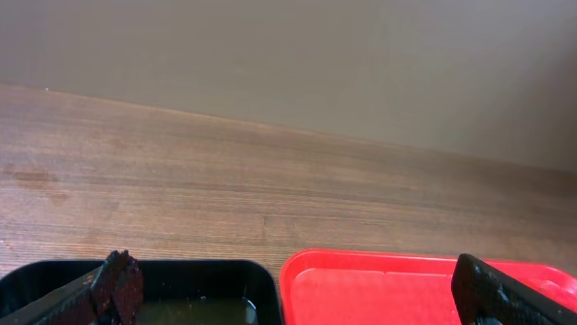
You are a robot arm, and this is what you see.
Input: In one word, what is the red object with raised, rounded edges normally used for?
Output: Holding
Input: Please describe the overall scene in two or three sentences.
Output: A brown wooden surface extends towards a plain, greyish wall. In the foreground, a glossy black tray-like object stands on the left beside a bright red one on the right. Dark gripper fingers are visible at the lower left and lower right of the view.
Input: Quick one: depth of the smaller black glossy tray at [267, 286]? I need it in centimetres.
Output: Roughly 26.0 cm from the viewpoint.
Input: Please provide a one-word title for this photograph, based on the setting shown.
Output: Tabletop
